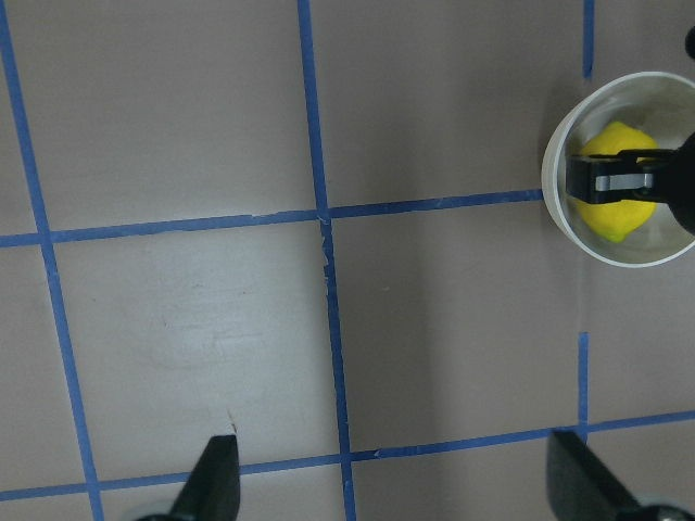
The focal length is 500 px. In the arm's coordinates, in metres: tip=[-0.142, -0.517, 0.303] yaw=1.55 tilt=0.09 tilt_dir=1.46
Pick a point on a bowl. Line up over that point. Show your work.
Bowl: at (653, 102)
Spot straight below the gripper: (337, 286)
Gap right in the image: about 0.259 m
Gap up in the image: about 0.152 m
Image right, in the arm's axes = (cos(yaw), sin(yaw)) = (cos(1.55), sin(1.55)) = (0.021, 1.000)
Image up, in the arm's axes = (-sin(yaw), cos(yaw)) = (-1.000, 0.021)
Move = gap right * image right + gap up * image up = 0.259 * (0.021, 1.000) + 0.152 * (-1.000, 0.021) = (-0.147, 0.262) m
New position = tip + move = (-0.142, -0.517) + (-0.147, 0.262) = (-0.289, -0.255) m
Distance to move = sqrt((-0.147)^2 + 0.262^2) = 0.300 m
Lined up before the move (within 0.02 m)? 0.300 >= 0.02, so no
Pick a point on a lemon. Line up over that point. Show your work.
Lemon: at (611, 221)
Spot straight below the gripper: (337, 286)
Gap right in the image: about 0.225 m
Gap up in the image: about 0.056 m
Image right, in the arm's axes = (cos(yaw), sin(yaw)) = (cos(1.55), sin(1.55)) = (0.021, 1.000)
Image up, in the arm's axes = (-sin(yaw), cos(yaw)) = (-1.000, 0.021)
Move = gap right * image right + gap up * image up = 0.225 * (0.021, 1.000) + 0.056 * (-1.000, 0.021) = (-0.051, 0.226) m
New position = tip + move = (-0.142, -0.517) + (-0.051, 0.226) = (-0.193, -0.291) m
Distance to move = sqrt((-0.051)^2 + 0.226^2) = 0.232 m
Lined up before the move (within 0.02 m)? 0.232 >= 0.02, so no
